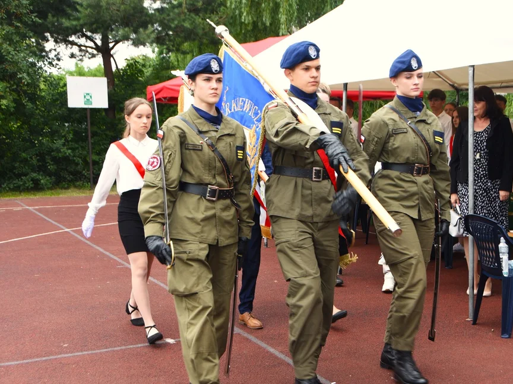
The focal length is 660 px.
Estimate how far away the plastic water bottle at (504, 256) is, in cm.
553.9
